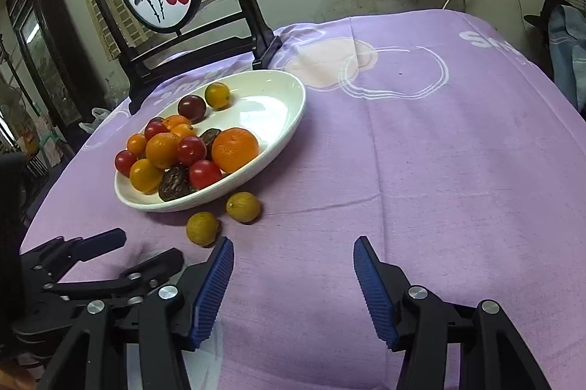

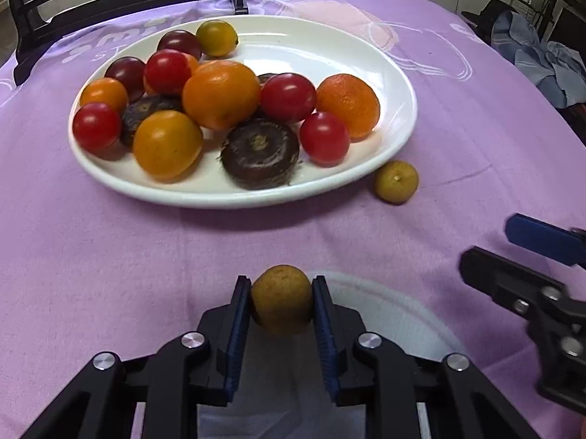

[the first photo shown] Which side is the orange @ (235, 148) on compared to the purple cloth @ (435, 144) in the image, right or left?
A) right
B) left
B)
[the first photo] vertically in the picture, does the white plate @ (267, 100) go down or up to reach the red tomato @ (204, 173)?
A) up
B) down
B)
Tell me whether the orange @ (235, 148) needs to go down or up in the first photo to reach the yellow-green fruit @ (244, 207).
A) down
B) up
A)
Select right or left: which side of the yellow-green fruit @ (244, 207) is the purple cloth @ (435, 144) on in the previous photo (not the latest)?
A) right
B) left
A)
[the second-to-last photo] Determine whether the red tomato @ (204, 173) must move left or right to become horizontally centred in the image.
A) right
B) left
A)
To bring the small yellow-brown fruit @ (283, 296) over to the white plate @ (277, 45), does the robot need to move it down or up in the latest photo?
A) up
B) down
A)
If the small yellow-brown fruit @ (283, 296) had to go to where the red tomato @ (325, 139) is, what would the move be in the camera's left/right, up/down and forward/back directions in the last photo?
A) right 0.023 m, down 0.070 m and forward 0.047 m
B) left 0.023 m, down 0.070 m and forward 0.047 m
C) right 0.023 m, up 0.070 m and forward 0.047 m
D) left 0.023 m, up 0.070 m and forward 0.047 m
C)
